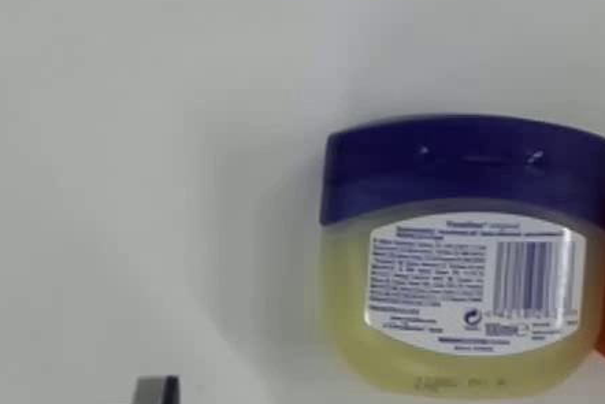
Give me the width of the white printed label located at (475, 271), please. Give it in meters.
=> 0.034 meters
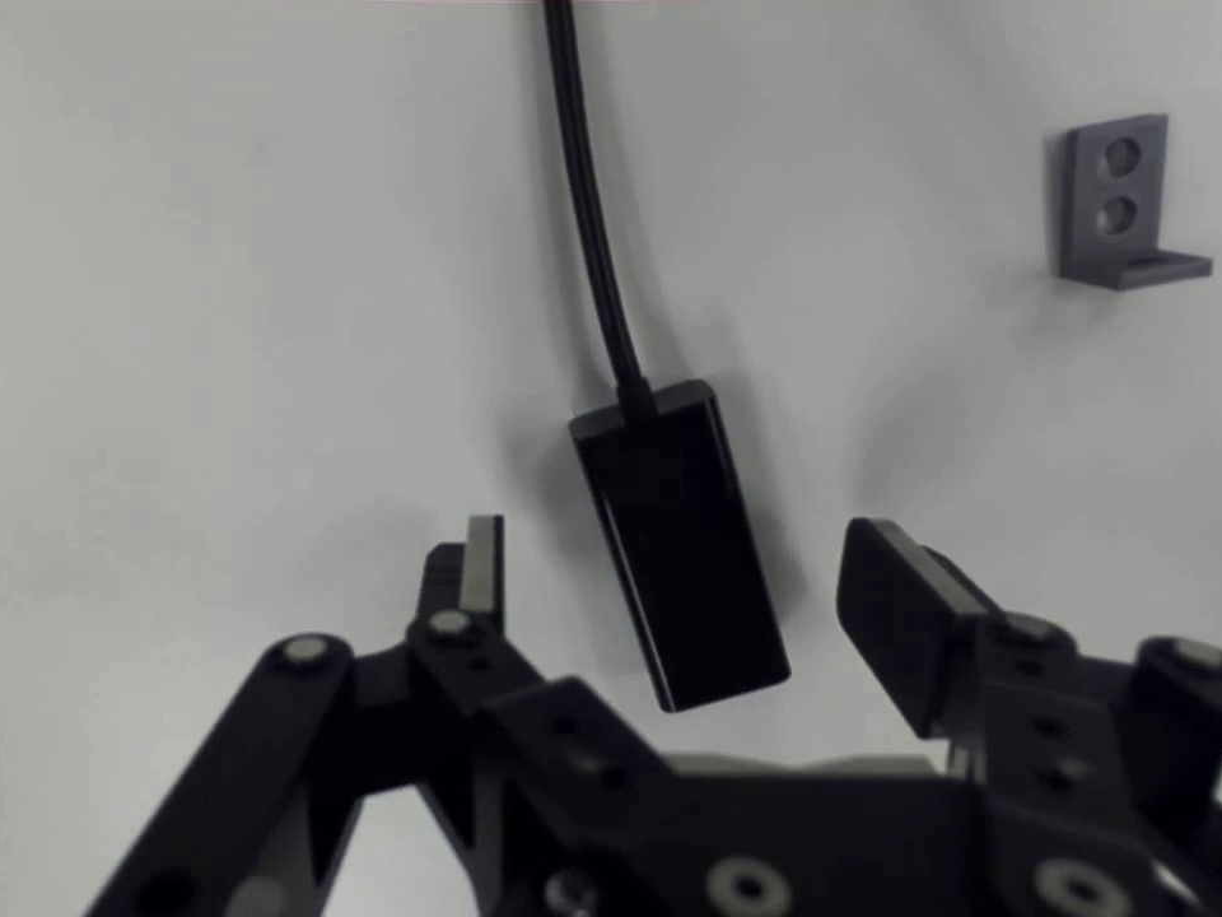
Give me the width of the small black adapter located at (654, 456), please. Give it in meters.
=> 0.026 meters
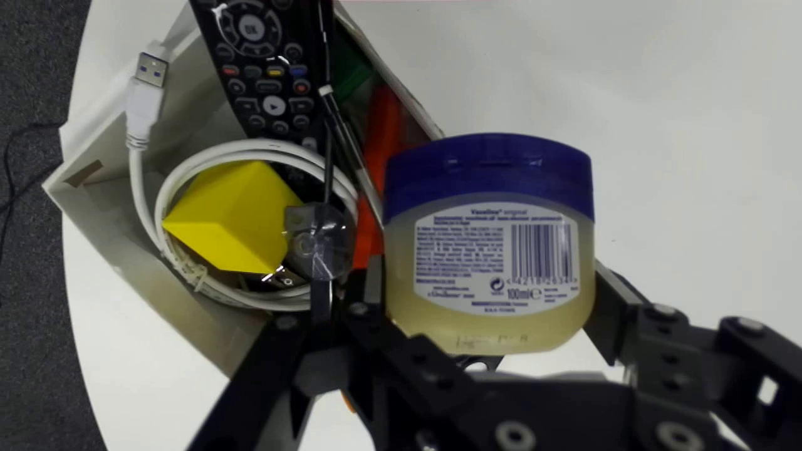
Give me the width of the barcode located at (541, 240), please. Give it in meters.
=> 0.020 meters
